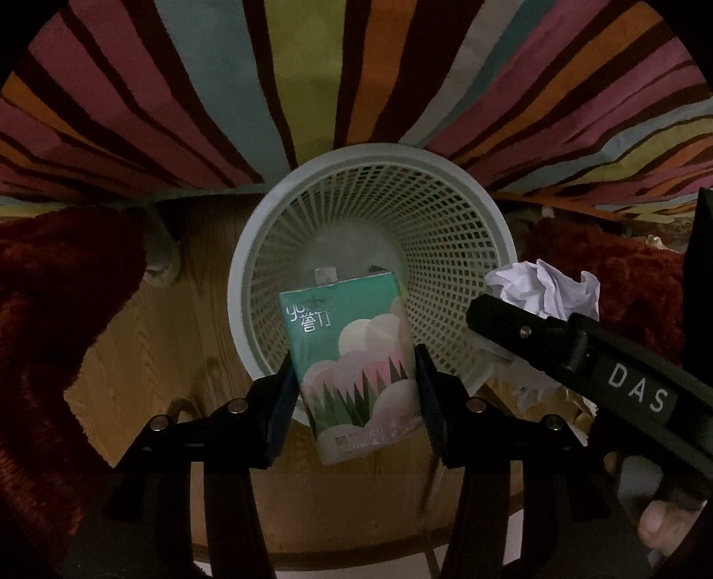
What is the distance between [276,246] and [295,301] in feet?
0.47

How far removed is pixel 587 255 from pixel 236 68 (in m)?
0.34

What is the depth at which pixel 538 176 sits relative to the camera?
214 mm

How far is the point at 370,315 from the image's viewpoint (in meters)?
0.11

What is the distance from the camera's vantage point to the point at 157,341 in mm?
391

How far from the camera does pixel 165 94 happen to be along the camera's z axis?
82 millimetres

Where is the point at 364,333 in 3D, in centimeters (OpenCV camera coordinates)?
(0.3, 1.7, 10.3)

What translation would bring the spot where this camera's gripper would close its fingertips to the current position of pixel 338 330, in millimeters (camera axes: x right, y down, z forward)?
(-7, -19, -29)

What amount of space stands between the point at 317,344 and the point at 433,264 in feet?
0.92

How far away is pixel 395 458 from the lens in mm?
510

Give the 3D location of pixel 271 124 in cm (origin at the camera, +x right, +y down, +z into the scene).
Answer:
(-5.1, -9.9, 13.7)

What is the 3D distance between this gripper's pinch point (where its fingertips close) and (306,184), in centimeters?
13.1

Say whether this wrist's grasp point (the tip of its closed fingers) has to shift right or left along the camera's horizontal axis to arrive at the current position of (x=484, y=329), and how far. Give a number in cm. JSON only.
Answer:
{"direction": "right", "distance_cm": 5.0}

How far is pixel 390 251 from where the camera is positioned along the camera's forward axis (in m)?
0.41

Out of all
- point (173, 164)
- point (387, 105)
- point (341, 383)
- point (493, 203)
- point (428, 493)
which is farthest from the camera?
point (428, 493)

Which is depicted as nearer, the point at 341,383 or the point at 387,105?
the point at 341,383

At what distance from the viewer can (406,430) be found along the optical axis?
0.307 ft

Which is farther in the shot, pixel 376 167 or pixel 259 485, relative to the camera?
pixel 259 485

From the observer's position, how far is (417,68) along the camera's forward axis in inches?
3.67

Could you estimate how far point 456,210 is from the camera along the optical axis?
0.24m

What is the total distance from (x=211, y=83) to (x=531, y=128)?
0.19 meters

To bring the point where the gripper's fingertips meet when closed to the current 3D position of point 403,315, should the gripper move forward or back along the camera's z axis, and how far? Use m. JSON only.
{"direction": "back", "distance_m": 0.020}

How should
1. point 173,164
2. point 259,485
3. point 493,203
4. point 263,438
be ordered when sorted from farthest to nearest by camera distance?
point 259,485 → point 493,203 → point 173,164 → point 263,438

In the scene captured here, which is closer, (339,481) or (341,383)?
(341,383)

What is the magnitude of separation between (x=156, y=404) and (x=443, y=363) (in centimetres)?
53.1

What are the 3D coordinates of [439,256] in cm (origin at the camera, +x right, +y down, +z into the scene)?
(10.4, -4.1, 33.0)

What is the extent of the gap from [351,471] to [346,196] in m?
0.54
